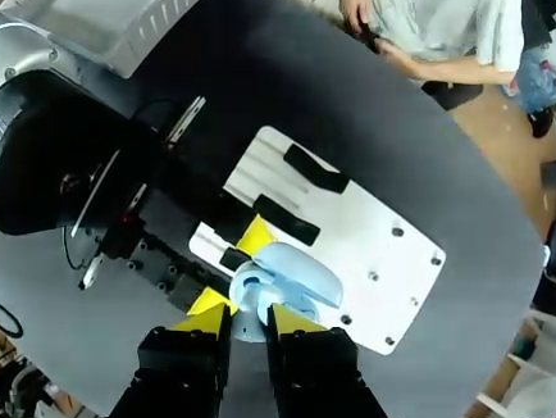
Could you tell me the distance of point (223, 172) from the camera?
0.940 feet

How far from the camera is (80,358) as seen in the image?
254mm

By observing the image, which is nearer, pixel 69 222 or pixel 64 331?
pixel 69 222

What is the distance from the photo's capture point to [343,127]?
0.31 m

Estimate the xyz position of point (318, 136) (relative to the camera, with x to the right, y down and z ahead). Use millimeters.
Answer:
(47, -83, 303)

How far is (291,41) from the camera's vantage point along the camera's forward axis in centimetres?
30.1

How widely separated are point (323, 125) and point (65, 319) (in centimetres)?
41.3

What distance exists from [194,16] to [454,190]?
0.43 metres

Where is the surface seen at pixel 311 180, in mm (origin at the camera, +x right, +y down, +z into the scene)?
(35, -30, 279)

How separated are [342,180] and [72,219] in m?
0.23

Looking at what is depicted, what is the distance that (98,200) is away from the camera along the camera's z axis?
0.12m

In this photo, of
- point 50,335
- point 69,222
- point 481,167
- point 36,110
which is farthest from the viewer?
point 481,167

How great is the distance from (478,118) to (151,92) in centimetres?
168.0

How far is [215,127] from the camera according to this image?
28.6 cm

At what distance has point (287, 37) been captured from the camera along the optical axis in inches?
11.81

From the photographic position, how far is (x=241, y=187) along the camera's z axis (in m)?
0.28

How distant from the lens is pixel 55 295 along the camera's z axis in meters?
0.25

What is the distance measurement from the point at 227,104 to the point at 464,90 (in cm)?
63.7

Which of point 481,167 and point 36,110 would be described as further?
point 481,167

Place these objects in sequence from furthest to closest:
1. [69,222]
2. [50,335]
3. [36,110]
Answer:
[50,335], [69,222], [36,110]

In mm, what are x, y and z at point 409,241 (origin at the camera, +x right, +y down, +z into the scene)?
(166, 41, 312)

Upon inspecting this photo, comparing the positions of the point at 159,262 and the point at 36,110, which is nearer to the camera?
the point at 36,110

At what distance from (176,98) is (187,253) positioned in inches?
6.99
